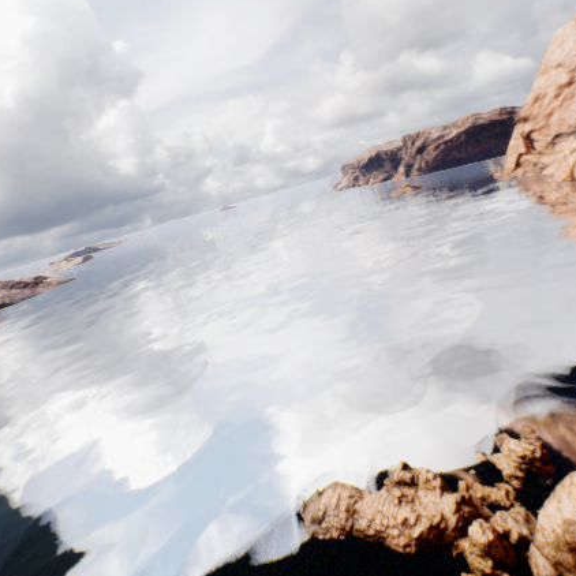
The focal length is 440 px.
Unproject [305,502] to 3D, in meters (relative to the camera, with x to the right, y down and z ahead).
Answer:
(0.62, 8.38, 18.18)

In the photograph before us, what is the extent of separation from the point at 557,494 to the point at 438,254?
36657mm

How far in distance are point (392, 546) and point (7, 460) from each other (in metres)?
25.5

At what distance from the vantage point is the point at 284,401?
26286mm

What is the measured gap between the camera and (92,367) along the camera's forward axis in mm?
42637

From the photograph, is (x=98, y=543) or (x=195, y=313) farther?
(x=195, y=313)

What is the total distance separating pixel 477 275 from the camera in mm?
38462

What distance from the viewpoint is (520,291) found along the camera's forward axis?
32620mm

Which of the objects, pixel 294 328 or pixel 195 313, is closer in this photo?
pixel 294 328

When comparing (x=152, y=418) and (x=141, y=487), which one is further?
(x=152, y=418)

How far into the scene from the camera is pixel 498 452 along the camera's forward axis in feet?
59.5

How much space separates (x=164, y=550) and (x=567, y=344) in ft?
71.4

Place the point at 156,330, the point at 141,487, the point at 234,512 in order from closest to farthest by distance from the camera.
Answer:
the point at 234,512 < the point at 141,487 < the point at 156,330

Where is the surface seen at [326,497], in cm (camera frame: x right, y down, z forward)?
(141, 781, 1740)

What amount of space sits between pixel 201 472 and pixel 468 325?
1891 centimetres

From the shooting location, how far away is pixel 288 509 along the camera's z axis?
59.6 ft

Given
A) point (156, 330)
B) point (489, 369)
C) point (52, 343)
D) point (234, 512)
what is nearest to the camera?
point (234, 512)

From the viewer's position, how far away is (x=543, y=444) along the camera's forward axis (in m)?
17.9

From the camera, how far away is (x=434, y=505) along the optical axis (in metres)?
15.6

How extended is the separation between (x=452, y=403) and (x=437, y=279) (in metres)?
20.1

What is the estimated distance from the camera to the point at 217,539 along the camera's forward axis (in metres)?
17.6

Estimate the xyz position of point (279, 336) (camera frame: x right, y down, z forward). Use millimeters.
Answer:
(-829, 3899, 36989)

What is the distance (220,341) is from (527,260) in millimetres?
27785
